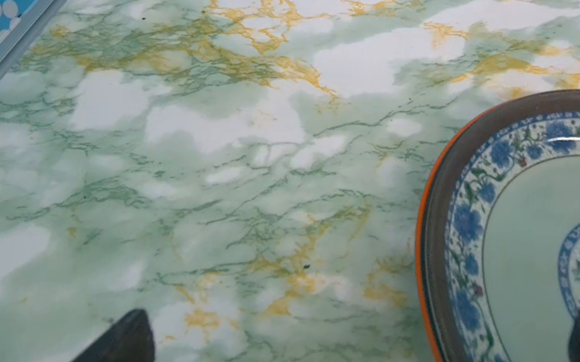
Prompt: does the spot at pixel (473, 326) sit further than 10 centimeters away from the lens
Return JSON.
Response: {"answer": true}

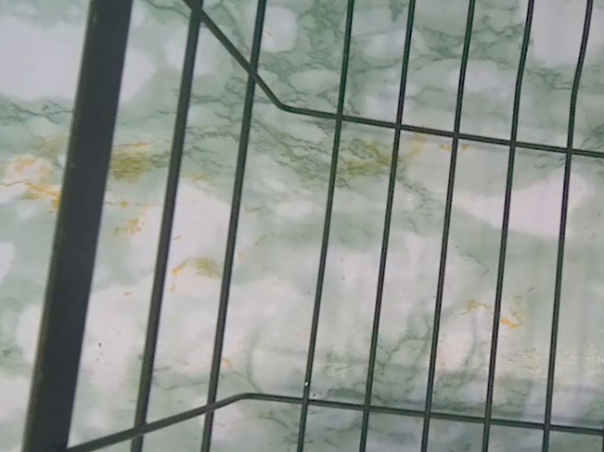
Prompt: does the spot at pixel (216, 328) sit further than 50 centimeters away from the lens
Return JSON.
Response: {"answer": false}

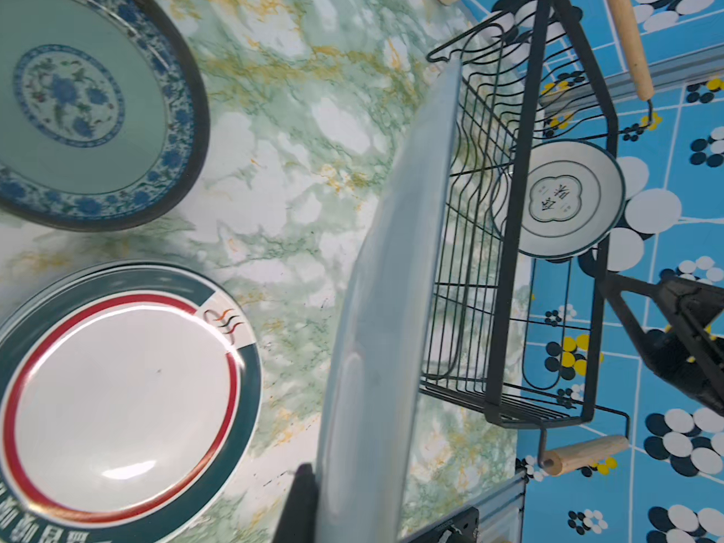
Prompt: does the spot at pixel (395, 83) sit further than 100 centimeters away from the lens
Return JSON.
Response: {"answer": false}

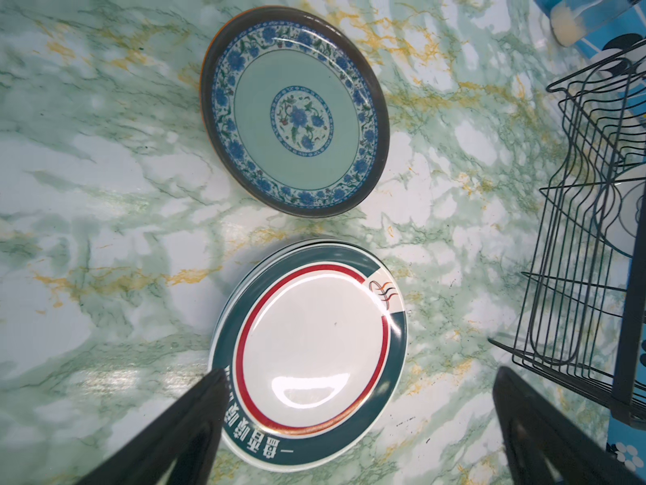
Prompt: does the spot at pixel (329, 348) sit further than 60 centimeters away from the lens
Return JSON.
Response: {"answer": false}

